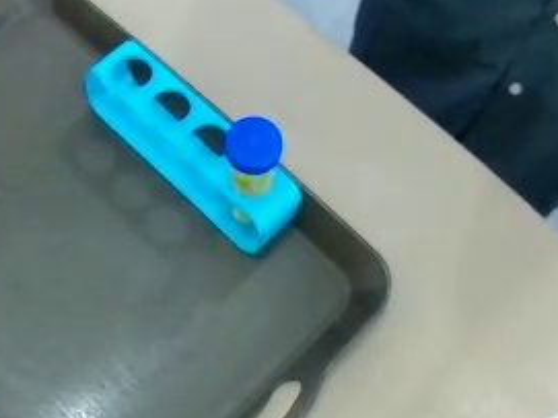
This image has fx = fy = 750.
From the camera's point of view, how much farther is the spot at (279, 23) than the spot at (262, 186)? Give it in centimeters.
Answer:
14.2
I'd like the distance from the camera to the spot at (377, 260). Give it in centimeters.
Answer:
50.6
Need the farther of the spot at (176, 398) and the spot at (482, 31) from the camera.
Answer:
spot at (482, 31)
